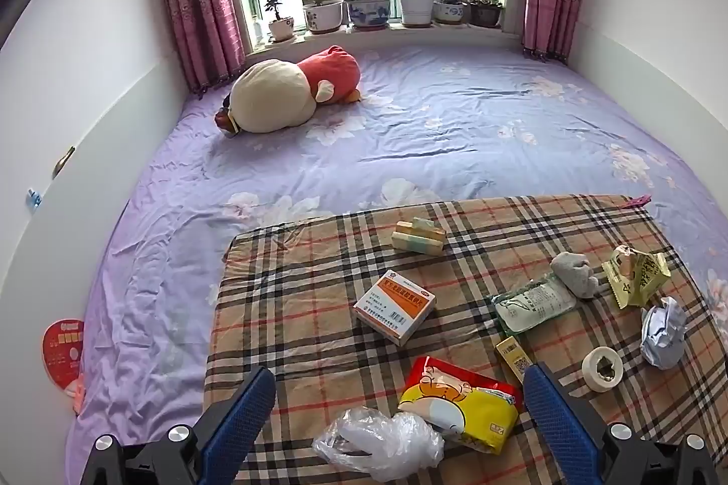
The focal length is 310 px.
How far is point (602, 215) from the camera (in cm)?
33.9
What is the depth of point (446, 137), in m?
0.86
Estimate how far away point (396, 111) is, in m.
0.95
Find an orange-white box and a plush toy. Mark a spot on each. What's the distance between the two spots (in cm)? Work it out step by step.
Orange-white box: at (394, 306), depth ≈ 25.1 cm
Plush toy: at (277, 94), depth ≈ 79.0 cm
Gap in the image plane ≈ 72.2 cm
Depth gap = 79.0 - 25.1 = 53.9 cm
Total distance = sqrt(gap in the image plane^2 + depth gap^2) = sqrt(72.2^2 + 53.9^2) = 90.1 cm
